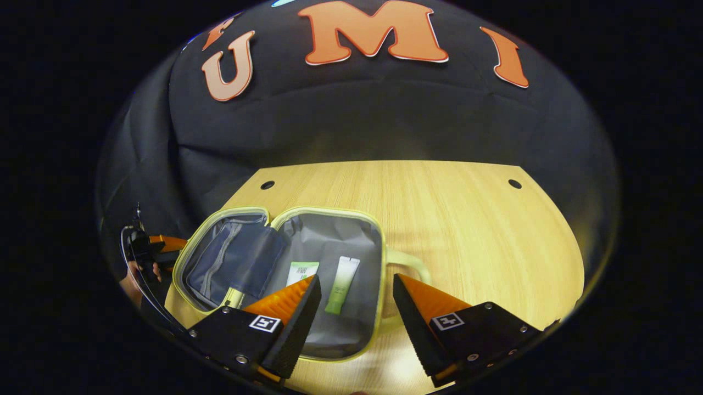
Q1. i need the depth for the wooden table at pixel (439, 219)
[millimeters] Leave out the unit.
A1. 364

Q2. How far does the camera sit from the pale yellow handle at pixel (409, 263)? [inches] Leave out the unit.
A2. 10

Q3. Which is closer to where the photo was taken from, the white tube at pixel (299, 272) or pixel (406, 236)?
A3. white tube at pixel (299, 272)

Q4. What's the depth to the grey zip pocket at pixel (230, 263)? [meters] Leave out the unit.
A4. 0.26

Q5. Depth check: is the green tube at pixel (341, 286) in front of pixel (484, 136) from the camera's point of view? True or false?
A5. true

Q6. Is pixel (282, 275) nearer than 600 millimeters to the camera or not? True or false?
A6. true

